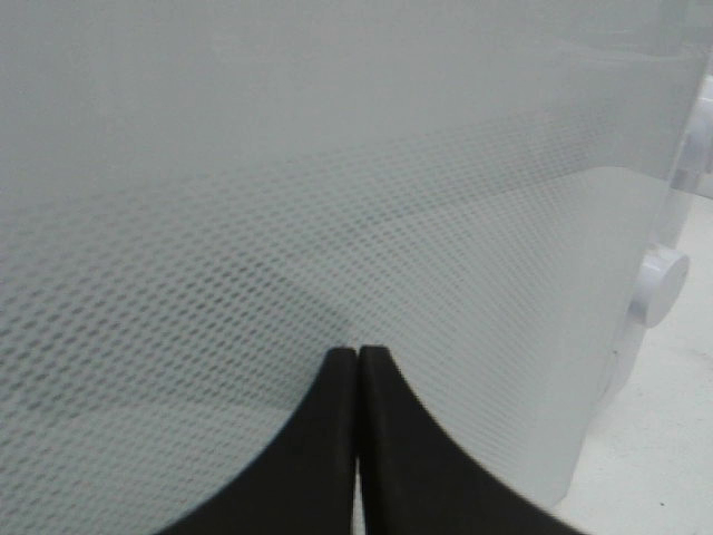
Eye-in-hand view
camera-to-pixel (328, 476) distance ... 2.8 inches
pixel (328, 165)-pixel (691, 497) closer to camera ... pixel (328, 165)
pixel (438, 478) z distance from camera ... 2.8 inches
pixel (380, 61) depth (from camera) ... 4.2 inches
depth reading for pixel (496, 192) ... 5.5 inches
